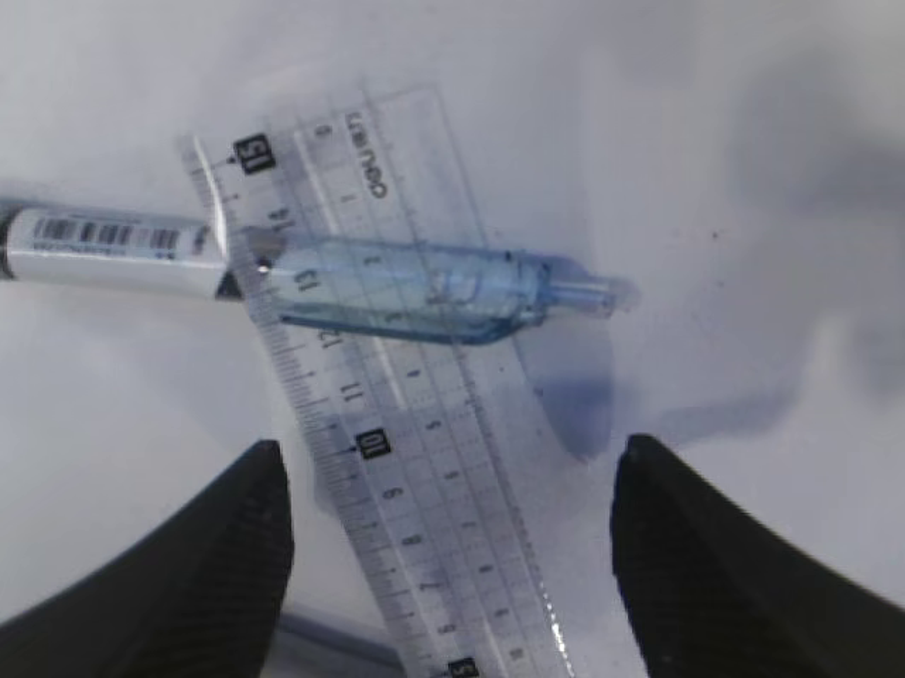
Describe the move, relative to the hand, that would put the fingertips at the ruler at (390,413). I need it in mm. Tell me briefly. Head 10 mm to the left, 8 mm up and 2 mm forward.
